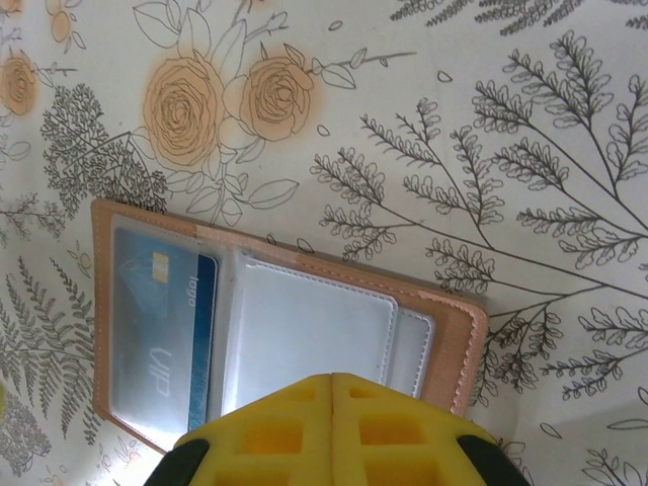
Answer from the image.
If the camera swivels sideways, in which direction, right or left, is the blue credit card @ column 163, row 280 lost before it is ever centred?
right
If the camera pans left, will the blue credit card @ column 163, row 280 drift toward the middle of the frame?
yes
